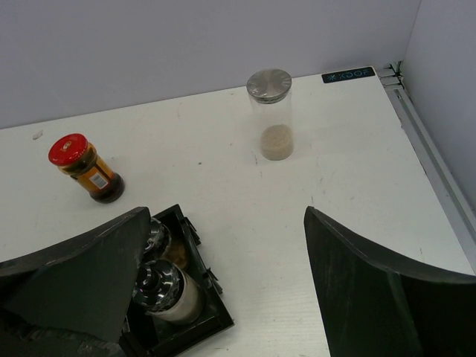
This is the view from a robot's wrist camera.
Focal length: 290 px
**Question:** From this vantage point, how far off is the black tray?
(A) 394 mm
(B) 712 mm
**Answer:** A

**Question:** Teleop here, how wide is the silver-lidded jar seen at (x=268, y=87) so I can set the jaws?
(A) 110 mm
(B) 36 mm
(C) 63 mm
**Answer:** C

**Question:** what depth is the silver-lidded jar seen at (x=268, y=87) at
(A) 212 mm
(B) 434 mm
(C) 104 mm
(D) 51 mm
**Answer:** B

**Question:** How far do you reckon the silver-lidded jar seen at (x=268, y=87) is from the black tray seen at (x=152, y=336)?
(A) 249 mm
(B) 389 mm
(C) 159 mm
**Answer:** B

